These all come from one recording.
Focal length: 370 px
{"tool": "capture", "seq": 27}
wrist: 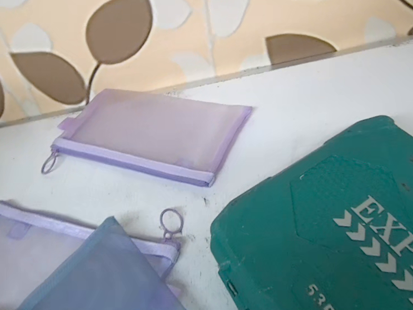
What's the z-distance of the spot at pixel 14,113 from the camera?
Roughly 556 mm
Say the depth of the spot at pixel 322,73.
Roughly 472 mm
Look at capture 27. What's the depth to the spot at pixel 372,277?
Roughly 238 mm
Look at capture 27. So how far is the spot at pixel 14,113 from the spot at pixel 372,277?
Roughly 512 mm
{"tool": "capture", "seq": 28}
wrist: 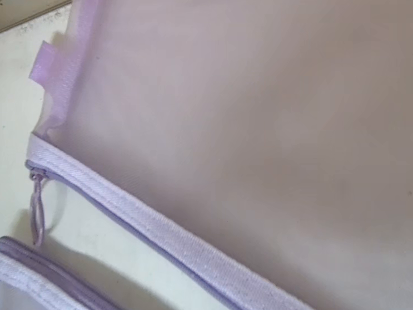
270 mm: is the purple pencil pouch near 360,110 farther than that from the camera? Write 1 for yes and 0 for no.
0
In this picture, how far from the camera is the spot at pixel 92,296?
Roughly 161 mm
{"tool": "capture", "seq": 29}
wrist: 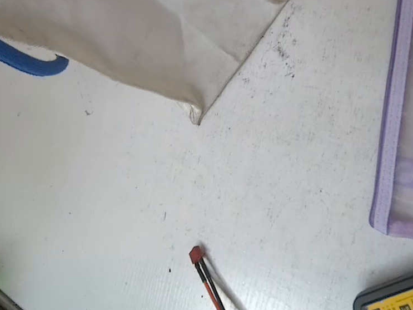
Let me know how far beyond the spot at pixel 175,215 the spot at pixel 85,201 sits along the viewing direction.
Roughly 81 mm
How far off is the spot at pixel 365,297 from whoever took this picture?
Roughly 265 mm
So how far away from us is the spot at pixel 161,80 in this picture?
Roughly 342 mm
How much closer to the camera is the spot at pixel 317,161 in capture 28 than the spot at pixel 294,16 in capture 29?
222 mm
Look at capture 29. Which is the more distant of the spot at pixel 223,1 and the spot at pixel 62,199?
The spot at pixel 62,199
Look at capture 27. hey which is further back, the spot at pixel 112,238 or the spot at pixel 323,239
The spot at pixel 112,238
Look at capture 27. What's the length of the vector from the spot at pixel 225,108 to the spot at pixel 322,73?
Roughly 136 mm
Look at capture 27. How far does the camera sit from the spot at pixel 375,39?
Roughly 522 mm
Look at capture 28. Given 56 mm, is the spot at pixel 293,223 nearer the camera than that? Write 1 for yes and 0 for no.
0
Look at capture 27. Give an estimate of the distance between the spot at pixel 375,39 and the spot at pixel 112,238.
Roughly 439 mm
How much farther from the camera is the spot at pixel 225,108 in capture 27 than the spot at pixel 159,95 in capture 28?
306 mm
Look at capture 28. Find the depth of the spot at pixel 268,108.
Roughly 127 mm
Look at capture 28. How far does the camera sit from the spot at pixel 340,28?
Roughly 116 mm
